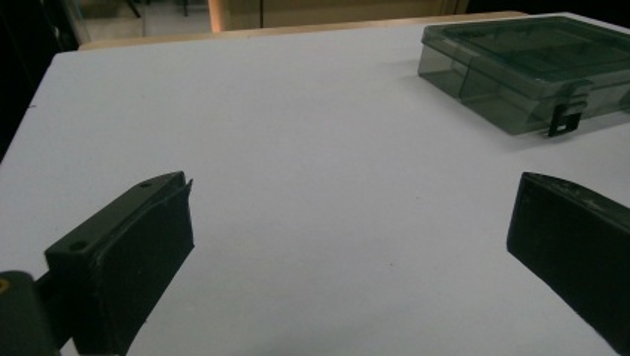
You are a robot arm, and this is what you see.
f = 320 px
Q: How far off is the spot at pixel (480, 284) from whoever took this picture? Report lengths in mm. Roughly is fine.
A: 151
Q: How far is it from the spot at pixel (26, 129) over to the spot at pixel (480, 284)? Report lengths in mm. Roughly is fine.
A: 306
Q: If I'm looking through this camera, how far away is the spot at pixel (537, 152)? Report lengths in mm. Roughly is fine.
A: 239
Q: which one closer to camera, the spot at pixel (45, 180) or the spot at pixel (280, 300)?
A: spot at pixel (280, 300)
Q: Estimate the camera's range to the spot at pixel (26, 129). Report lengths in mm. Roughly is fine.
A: 228
